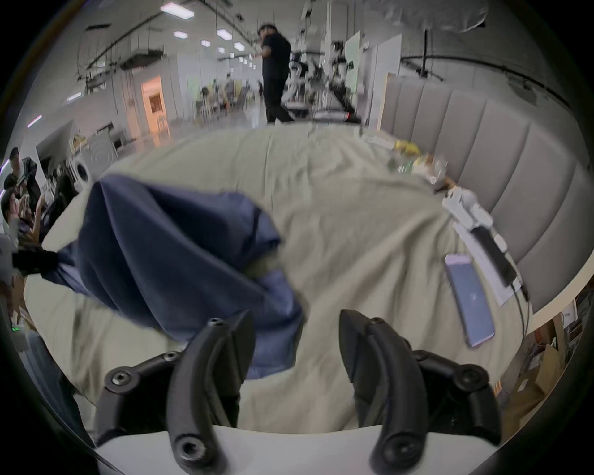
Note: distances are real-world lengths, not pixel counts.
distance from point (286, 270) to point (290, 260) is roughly 1.8 cm
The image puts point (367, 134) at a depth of 71.9 cm.
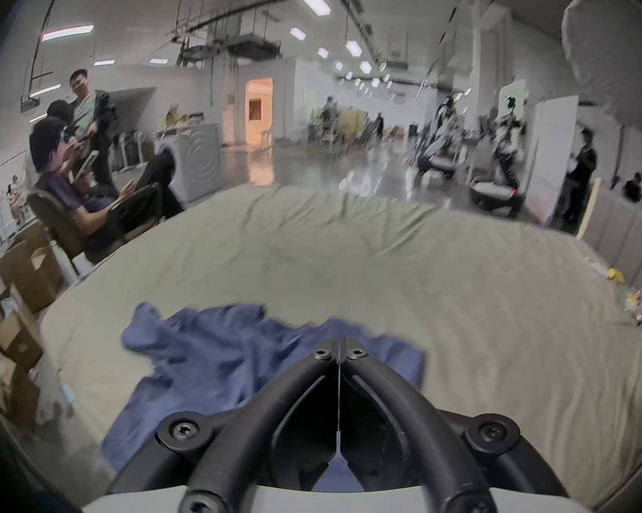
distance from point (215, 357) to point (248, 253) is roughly 31.6 cm
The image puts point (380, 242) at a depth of 62.2 cm.
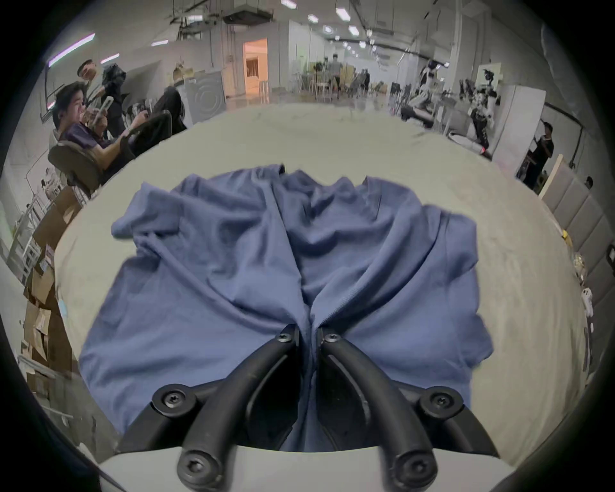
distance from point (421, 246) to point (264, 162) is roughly 31.4 cm
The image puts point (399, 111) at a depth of 276.8 cm.
